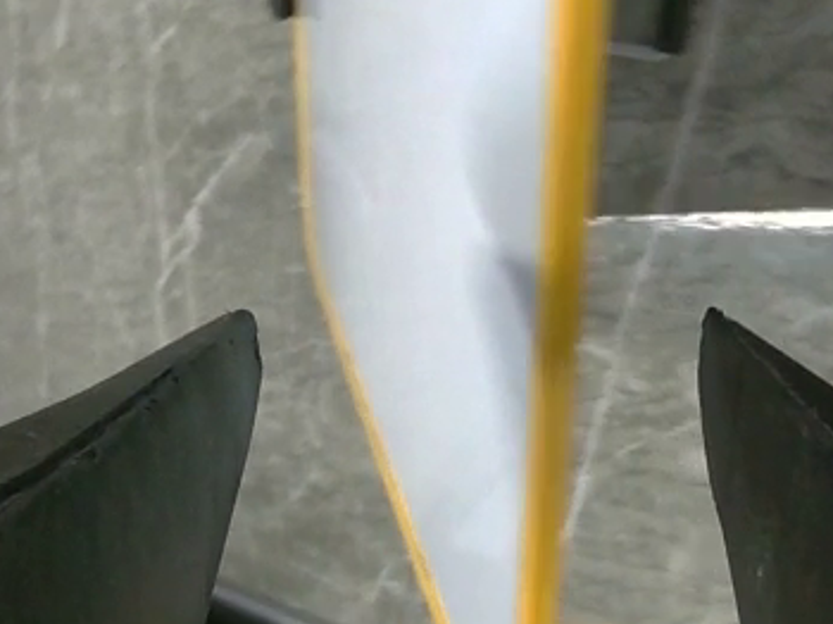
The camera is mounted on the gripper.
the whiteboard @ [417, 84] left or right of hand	Left
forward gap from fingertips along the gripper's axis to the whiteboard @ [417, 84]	7 cm
